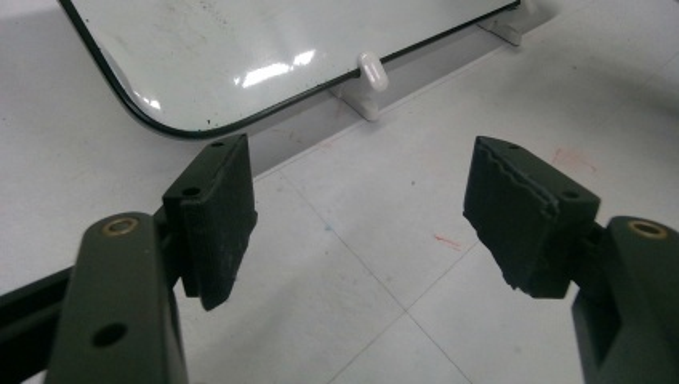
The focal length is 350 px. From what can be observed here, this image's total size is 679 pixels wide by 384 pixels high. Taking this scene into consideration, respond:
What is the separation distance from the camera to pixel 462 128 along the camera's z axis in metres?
0.22

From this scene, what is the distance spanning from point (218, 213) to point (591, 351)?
0.08 meters

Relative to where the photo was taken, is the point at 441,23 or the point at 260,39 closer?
the point at 260,39

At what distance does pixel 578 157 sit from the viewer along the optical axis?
216 mm

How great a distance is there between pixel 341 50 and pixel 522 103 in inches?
5.57

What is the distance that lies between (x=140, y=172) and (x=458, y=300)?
16.0 centimetres

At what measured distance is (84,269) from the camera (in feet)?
0.21

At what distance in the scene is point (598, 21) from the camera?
339mm

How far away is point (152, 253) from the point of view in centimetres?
6.7

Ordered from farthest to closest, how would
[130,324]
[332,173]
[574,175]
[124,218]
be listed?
1. [574,175]
2. [332,173]
3. [124,218]
4. [130,324]

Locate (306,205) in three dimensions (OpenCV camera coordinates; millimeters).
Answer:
(-15, 7, 168)

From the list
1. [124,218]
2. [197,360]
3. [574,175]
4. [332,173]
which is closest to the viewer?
[124,218]

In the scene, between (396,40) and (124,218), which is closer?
(124,218)

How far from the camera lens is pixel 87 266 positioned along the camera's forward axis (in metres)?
0.06

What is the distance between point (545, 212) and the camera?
0.07m

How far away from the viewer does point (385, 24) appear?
0.20 metres

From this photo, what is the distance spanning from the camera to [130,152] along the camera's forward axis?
0.573ft

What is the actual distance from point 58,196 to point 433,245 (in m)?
0.17

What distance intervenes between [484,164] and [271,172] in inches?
4.33

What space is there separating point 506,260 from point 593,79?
0.27 m

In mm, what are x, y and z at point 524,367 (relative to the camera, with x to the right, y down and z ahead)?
(74, 69, 136)

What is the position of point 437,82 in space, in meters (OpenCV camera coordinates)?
(0.070, -0.077, 0.243)
